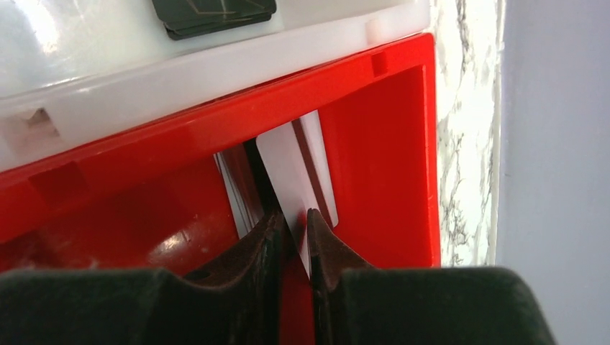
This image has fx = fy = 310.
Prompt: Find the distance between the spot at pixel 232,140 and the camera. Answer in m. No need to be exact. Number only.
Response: 0.07

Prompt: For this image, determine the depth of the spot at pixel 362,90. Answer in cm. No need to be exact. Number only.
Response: 14

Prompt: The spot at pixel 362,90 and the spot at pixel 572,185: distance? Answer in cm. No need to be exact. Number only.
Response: 37

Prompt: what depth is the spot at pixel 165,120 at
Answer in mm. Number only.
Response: 63

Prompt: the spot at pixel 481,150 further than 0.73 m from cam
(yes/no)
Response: no

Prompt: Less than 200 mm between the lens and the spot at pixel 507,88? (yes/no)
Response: no

